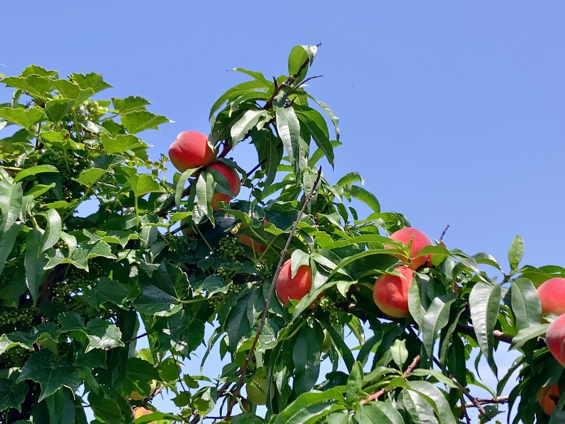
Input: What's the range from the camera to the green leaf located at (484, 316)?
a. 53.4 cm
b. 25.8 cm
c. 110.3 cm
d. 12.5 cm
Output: c.
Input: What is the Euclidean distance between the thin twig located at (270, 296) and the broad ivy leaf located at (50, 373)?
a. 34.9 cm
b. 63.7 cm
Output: a.
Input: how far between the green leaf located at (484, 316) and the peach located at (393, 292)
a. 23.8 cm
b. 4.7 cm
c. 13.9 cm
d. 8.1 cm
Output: c.
